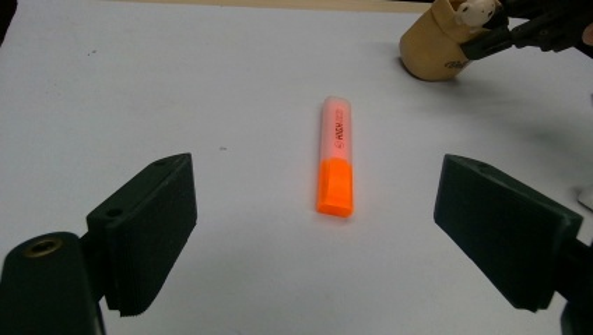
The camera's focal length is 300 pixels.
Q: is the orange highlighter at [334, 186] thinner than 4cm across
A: Yes
